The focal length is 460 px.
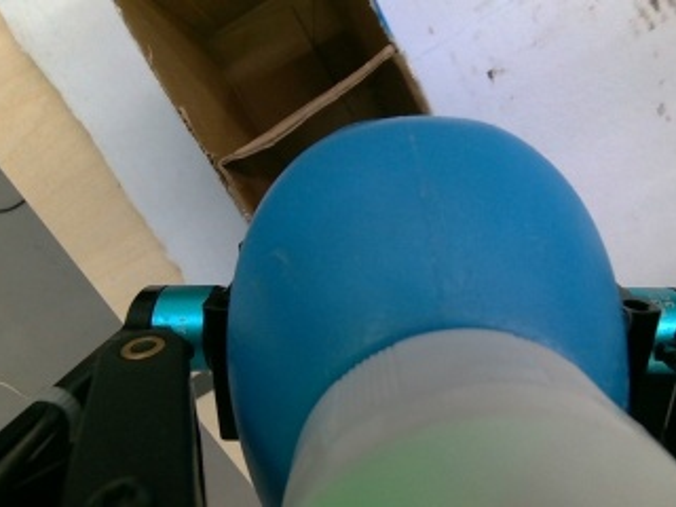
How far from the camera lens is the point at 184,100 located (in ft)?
0.710

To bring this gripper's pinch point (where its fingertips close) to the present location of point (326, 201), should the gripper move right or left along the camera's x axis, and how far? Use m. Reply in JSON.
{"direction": "left", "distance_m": 0.020}

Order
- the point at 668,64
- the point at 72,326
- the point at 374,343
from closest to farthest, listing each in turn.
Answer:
1. the point at 374,343
2. the point at 668,64
3. the point at 72,326

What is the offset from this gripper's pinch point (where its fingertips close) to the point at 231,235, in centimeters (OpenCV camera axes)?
(-10.8, -2.2, 28.3)

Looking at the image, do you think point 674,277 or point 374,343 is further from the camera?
point 674,277

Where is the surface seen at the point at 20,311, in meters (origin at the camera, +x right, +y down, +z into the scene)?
(-0.805, 0.148, 1.209)

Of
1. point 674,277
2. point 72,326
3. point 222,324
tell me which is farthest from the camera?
point 72,326

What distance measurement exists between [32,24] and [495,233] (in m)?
0.422

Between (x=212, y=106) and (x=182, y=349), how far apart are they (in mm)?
208

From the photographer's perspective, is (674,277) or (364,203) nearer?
(364,203)

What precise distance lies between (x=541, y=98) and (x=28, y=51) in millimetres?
405

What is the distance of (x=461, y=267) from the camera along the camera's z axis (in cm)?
7.8

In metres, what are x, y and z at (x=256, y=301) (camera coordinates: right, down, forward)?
(-0.015, 0.009, 0.086)

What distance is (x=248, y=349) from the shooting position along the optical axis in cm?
8.5

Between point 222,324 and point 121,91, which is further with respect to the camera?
point 121,91

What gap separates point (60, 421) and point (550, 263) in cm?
8.9

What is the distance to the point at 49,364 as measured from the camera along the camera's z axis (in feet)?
4.067

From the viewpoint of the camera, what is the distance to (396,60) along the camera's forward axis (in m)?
0.197

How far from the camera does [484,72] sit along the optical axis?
0.352 metres

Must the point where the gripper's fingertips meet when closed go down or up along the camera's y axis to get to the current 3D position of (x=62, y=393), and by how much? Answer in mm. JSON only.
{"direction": "down", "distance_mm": 18}

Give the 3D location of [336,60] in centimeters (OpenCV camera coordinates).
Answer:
(0.0, -14.8, 35.0)

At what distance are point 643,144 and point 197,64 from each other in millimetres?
348

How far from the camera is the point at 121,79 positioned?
36.9 cm

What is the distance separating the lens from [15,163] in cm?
39.5

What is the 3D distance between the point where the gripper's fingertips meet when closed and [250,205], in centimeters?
13.0

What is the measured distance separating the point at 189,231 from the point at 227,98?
129 millimetres

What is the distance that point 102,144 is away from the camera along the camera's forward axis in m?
0.383
